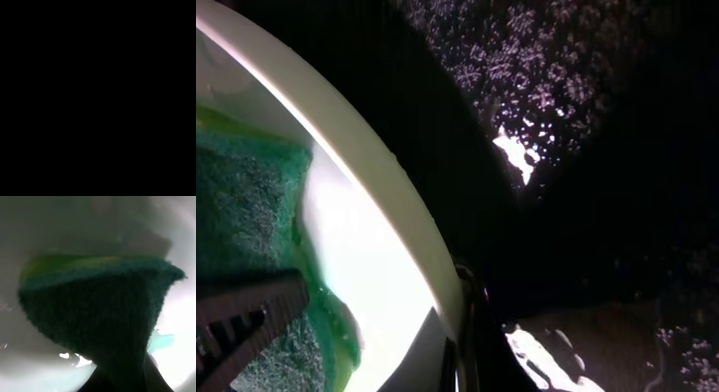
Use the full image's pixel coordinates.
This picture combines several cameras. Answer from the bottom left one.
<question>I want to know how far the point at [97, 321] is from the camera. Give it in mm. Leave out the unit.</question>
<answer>73</answer>
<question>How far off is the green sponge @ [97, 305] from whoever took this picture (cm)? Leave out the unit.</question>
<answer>7.3</answer>
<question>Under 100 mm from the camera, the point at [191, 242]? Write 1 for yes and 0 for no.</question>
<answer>1</answer>
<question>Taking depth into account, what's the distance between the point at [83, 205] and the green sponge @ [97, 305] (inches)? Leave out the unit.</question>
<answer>1.5</answer>
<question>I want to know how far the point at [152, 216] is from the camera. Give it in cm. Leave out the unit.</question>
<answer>7.2</answer>
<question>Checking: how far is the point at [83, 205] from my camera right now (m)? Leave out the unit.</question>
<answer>0.066</answer>
